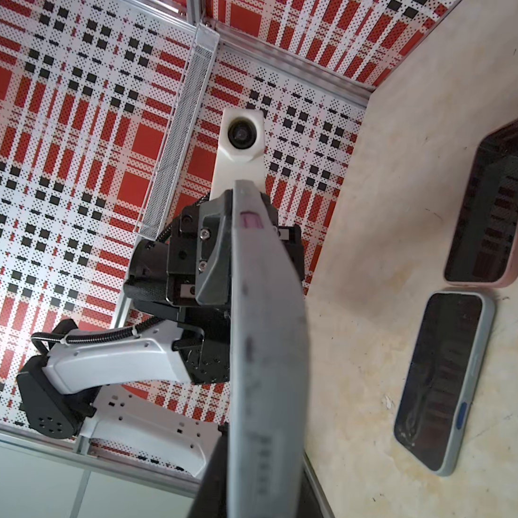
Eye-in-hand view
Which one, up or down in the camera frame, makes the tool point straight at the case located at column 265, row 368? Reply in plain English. Move up in the image.
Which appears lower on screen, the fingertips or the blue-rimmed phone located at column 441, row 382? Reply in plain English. The fingertips are lower in the picture.
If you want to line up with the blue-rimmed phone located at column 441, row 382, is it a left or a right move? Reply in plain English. Hmm, right.
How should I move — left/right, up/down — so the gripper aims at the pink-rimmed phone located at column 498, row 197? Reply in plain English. 22.9cm to the right and 1.9cm up should do it.
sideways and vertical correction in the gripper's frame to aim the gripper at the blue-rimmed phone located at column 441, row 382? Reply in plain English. Aligning the claw with the blue-rimmed phone located at column 441, row 382 in the gripper frame takes 17.6cm to the right and 12.1cm down.
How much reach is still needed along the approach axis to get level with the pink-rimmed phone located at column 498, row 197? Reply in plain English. Still 22.1cm.
